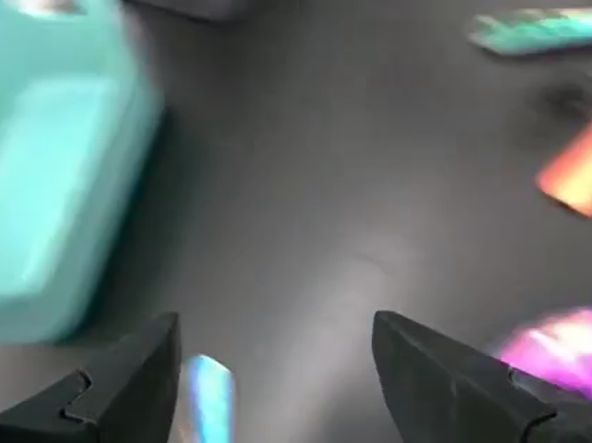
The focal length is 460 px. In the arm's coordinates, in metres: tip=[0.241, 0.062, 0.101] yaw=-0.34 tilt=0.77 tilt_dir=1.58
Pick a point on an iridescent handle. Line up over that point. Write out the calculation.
Iridescent handle: at (208, 417)
Spot straight below the gripper: (335, 376)
Error right in the picture ≈ -0.062 m
Error up in the picture ≈ -0.017 m
Picture right, in the arm's axes = (cos(yaw), sin(yaw)) = (cos(-0.34), sin(-0.34)) = (0.943, -0.333)
Picture up, in the arm's axes = (-sin(yaw), cos(yaw)) = (0.333, 0.943)
Move = error right × picture right + error up × picture up = -0.062 × (0.943, -0.333) + (-0.017) × (0.333, 0.943) = (-0.064, 0.005) m
New position = tip + move = (0.241, 0.062) + (-0.064, 0.005) = (0.177, 0.067) m
Length of the move = √((-0.064)² + 0.005²) = 0.064 m
Lined up already (within 0.02 m)? 0.064 ≥ 0.02, so no
